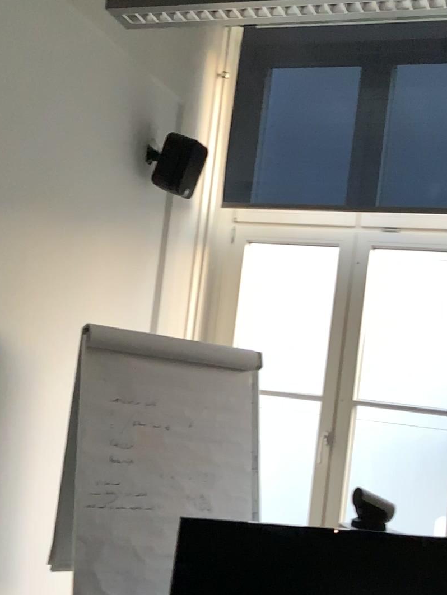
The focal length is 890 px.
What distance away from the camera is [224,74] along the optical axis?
4206mm

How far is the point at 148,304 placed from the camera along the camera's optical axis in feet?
12.4

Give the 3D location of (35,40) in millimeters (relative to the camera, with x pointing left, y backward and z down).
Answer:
(607, -2951, -828)

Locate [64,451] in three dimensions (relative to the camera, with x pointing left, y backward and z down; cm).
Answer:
(54, -302, 52)

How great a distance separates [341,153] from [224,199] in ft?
1.97

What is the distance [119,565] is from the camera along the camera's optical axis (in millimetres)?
2858

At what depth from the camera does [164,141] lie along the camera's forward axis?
374 centimetres

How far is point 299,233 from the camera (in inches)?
167

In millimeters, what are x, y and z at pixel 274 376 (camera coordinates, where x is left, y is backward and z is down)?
(-251, -4375, 388)

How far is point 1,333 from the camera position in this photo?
2.89m

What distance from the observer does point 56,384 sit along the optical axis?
317cm

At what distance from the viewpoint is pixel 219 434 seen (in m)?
3.15

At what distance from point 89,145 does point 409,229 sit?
1531 millimetres

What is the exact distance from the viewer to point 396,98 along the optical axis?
418 centimetres

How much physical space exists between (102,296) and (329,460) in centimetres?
141
